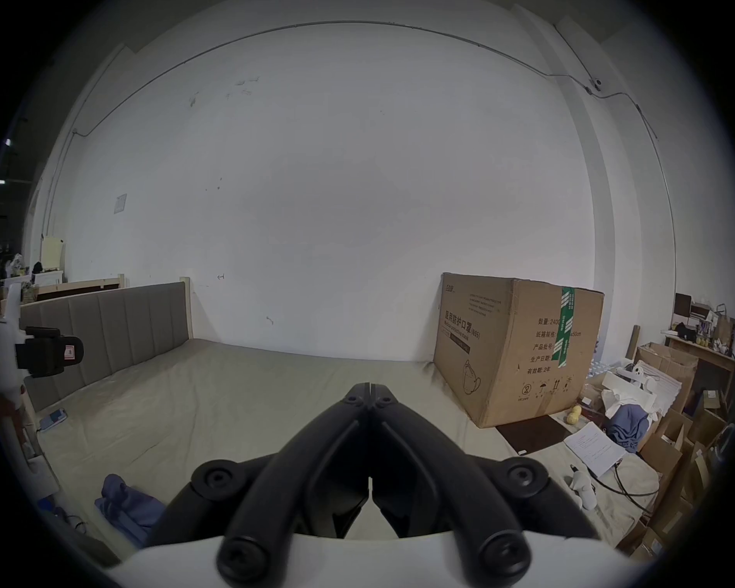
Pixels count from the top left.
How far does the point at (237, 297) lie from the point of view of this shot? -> 1124mm
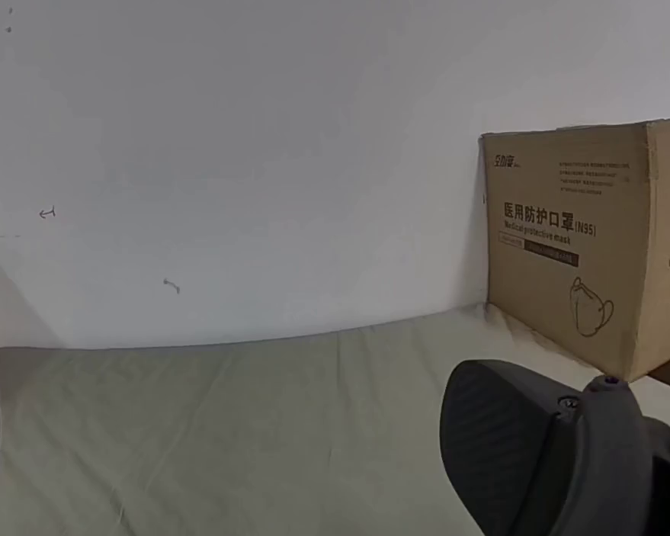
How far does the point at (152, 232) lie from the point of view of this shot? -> 1073mm
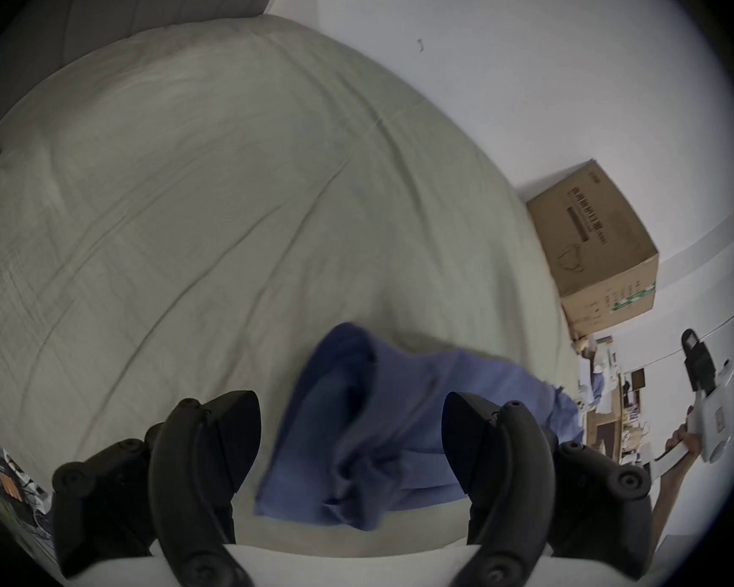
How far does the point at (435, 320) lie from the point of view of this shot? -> 235mm
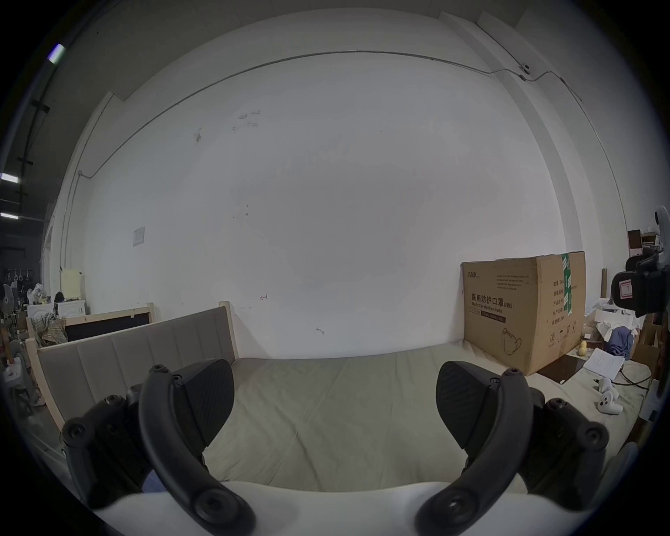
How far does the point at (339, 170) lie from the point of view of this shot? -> 1163mm
